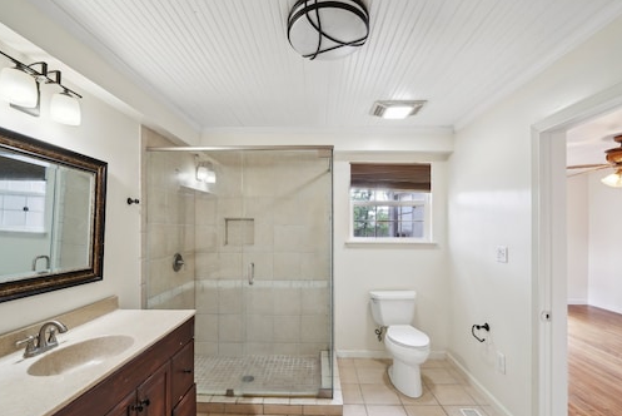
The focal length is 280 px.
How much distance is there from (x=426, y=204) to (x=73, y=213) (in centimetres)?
295

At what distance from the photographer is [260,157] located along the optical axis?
99.4 inches

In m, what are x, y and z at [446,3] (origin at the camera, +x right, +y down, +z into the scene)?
(0.60, -0.90, 1.31)

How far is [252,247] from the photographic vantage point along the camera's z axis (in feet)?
8.53

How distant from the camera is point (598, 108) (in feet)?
4.48

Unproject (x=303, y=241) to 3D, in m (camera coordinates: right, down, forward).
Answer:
(-0.07, 0.34, 2.64)

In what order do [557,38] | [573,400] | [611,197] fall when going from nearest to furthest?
[557,38], [573,400], [611,197]

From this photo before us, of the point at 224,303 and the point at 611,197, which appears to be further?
the point at 611,197

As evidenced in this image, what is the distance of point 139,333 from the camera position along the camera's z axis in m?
1.38

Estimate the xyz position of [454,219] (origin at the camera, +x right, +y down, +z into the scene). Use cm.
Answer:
(142, 13, 270)

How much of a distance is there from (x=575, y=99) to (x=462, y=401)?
218cm

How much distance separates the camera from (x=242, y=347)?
101 inches

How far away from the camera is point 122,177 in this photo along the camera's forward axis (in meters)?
1.93

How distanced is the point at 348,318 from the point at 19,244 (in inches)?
98.6

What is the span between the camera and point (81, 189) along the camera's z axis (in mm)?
1601

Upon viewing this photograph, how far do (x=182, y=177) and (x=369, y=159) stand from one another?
183cm

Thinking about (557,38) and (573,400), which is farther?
(573,400)

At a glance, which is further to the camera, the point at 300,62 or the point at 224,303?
the point at 224,303

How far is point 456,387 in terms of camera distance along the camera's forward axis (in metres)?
2.24

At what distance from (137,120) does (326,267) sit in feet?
6.29

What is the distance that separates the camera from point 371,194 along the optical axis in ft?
9.94

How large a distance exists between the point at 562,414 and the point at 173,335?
2.32 meters

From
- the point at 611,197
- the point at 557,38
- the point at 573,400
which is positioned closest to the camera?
the point at 557,38
